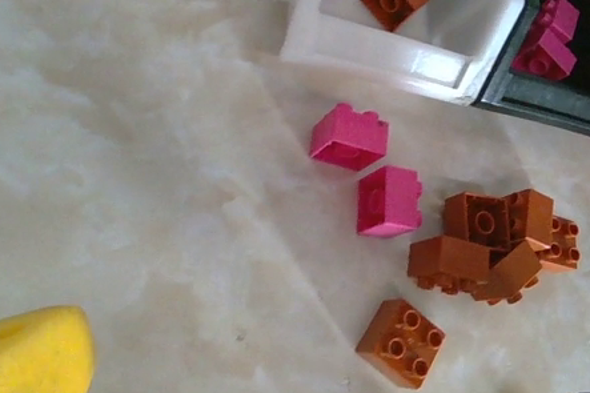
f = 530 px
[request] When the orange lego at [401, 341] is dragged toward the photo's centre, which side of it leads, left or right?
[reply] left
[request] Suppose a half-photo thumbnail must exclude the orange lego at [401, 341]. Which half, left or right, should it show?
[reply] left
